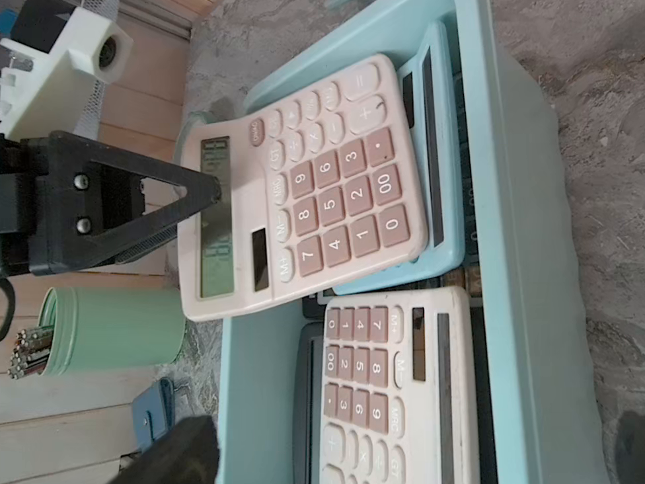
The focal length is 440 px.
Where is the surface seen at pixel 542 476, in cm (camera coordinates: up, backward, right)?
(-8.0, -15.9, 8.1)

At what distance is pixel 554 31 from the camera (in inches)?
11.49

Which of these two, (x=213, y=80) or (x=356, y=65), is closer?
(x=356, y=65)

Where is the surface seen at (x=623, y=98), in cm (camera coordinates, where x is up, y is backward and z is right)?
(8.7, -24.9, 19.7)

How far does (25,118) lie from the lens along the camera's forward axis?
279 mm

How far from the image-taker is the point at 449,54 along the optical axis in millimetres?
216

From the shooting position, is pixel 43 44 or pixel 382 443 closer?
pixel 382 443

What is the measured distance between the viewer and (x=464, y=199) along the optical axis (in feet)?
0.77

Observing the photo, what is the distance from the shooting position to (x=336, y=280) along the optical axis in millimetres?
249

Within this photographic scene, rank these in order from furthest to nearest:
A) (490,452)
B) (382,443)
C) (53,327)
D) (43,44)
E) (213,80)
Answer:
(213,80) → (53,327) → (43,44) → (382,443) → (490,452)

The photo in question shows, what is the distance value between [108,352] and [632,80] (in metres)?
0.68

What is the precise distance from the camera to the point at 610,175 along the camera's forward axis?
0.26 metres

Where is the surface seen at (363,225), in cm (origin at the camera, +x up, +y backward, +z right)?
(0.9, -24.0, 2.4)

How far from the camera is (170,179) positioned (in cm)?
27.1

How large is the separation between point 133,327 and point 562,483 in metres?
0.62

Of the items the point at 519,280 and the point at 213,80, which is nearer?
the point at 519,280

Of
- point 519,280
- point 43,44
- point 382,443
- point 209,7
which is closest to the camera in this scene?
point 519,280

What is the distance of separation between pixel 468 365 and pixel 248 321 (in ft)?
0.56

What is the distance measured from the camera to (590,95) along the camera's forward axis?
0.27m

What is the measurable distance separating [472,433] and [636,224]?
0.16m

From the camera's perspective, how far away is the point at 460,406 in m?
0.19

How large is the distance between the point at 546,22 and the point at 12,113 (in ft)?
1.13

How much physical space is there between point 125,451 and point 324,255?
2.397ft
